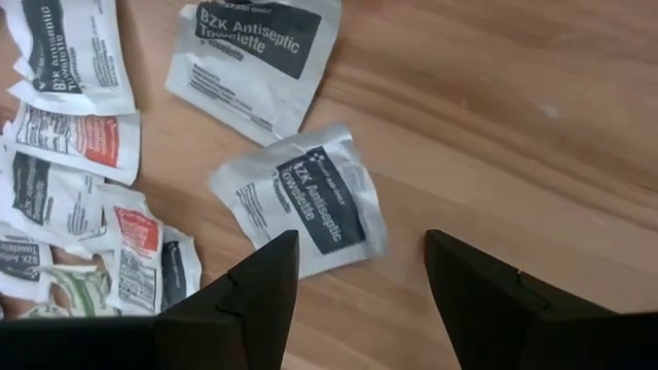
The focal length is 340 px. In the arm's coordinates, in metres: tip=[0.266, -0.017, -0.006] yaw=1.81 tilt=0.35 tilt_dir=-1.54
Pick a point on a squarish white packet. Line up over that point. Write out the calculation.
Squarish white packet: pixel (303, 200)
Spot straight below the gripper: (369, 241)
Error right in the picture ≈ -0.023 m
Error up in the picture ≈ 0.012 m
Picture right, in the arm's axes = (cos(yaw), sin(yaw)) = (cos(1.81), sin(1.81)) = (-0.237, 0.972)
Picture up, in the arm's axes = (-sin(yaw), cos(yaw)) = (-0.972, -0.237)
Move = error right · picture right + error up · picture up = -0.023 · (-0.237, 0.972) + 0.012 · (-0.972, -0.237) = (-0.006, -0.025) m
New position = tip + move = (0.266, -0.017) + (-0.006, -0.025) = (0.260, -0.042) m
Distance to move = √((-0.006)² + (-0.025)²) = 0.026 m
Lined up before the move (within 0.02 m)? 0.026 ≥ 0.02, so no
